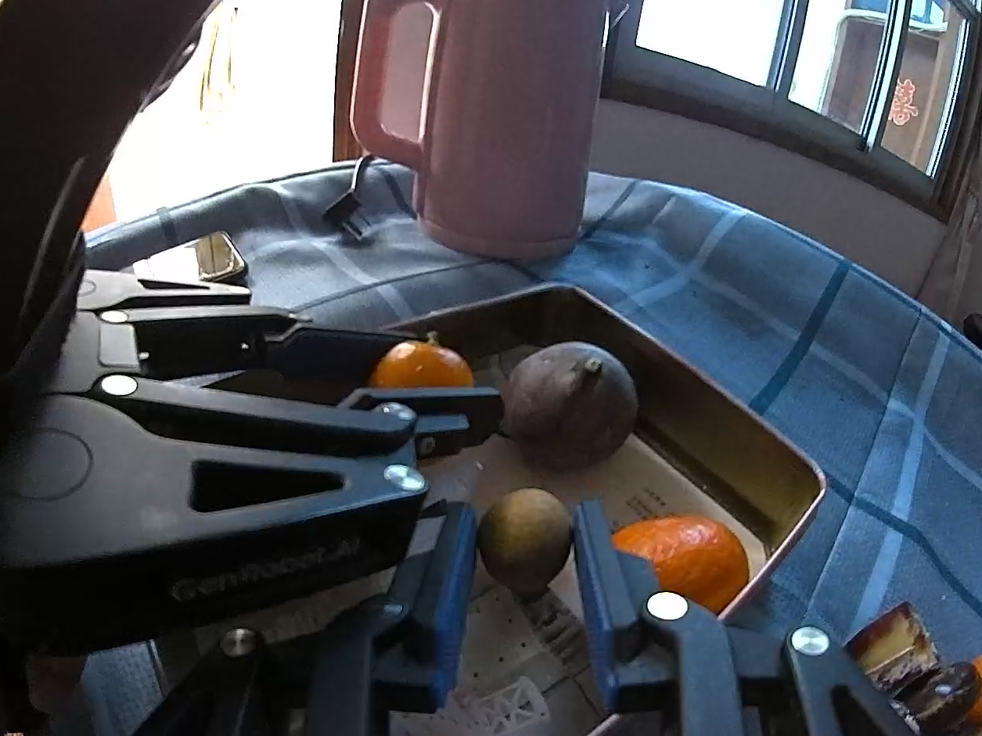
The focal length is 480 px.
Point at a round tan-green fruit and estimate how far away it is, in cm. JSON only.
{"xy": [523, 531], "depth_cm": 11.2}
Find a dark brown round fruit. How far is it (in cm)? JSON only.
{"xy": [571, 407], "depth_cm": 16.5}
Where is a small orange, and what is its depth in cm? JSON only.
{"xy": [410, 365], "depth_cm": 14.0}
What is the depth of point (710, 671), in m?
0.06
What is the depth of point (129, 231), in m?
0.27
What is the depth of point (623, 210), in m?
0.40
